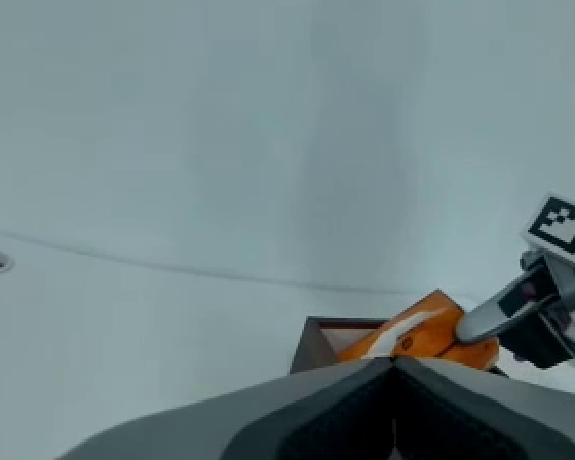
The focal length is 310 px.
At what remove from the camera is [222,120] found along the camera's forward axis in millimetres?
478

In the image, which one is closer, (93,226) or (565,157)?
(93,226)

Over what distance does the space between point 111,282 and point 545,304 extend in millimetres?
565

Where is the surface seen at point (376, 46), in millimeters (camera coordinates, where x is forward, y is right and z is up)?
(482, 145, 331)

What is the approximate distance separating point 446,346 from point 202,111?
459 mm

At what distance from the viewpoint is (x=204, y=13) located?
0.41 metres

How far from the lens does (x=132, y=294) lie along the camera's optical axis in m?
0.47

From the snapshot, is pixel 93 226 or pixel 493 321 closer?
pixel 493 321

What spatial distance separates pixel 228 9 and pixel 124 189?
1.023 ft

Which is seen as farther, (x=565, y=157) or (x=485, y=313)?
(x=565, y=157)

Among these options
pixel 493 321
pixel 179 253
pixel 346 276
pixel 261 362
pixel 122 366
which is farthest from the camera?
pixel 346 276

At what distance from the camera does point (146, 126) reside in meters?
0.45

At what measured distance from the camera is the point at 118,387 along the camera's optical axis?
0.32 metres

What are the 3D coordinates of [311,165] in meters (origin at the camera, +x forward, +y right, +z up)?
(0.543, 0.039, 0.114)

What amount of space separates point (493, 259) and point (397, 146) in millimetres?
505

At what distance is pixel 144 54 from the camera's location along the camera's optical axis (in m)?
0.41

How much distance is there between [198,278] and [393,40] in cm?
55.5

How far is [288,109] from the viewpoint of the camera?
1.629 feet

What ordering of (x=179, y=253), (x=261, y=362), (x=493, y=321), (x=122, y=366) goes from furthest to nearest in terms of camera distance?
1. (x=179, y=253)
2. (x=261, y=362)
3. (x=122, y=366)
4. (x=493, y=321)

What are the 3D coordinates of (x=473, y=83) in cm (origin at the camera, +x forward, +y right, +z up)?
(54.4, 39.0, 32.5)

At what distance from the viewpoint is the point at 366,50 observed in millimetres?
481

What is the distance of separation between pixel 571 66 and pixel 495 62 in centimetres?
35.0

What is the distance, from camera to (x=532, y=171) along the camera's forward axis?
26.56 inches
